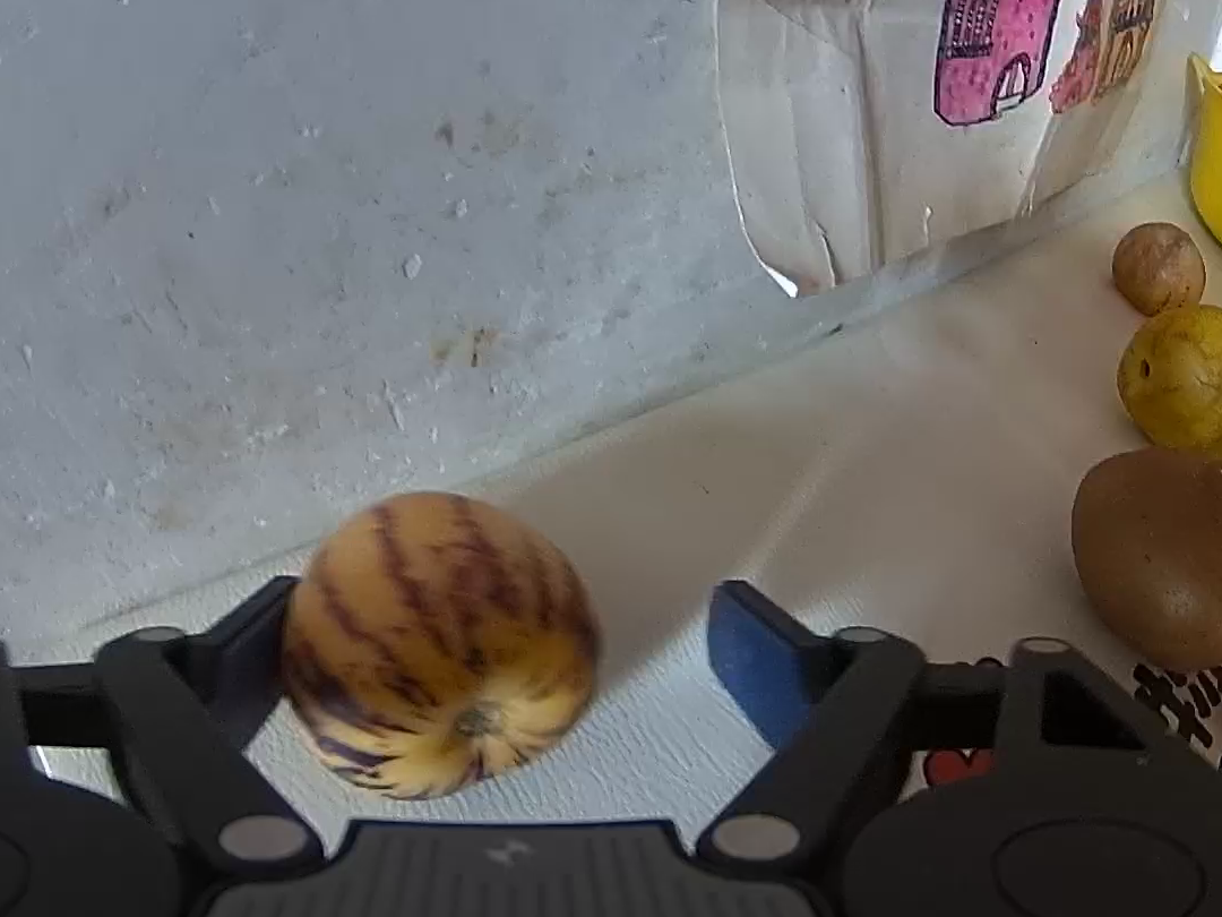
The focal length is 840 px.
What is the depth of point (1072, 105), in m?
0.264
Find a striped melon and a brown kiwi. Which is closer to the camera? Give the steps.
Striped melon: pixel (441, 631), depth ≈ 11.7 cm
Brown kiwi: pixel (1170, 558), depth ≈ 15.0 cm
Comparison: 11.7 < 15.0
Closer: striped melon
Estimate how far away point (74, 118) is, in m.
0.107
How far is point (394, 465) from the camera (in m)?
0.190
